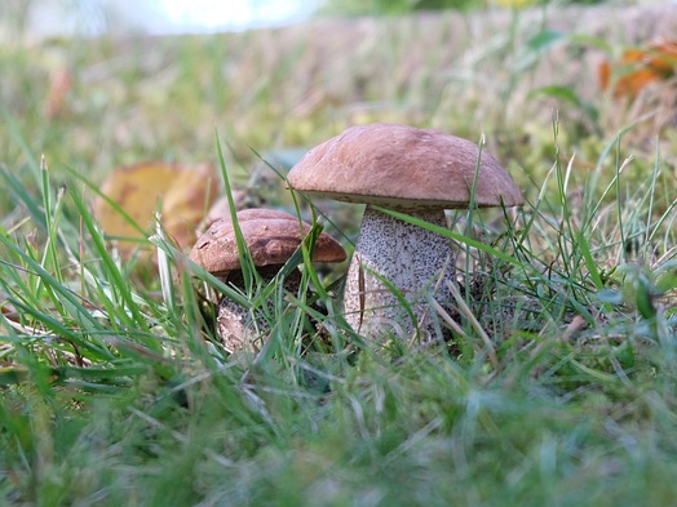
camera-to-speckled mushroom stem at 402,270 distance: 16 in
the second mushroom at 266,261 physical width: 2 in
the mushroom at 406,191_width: 3 in
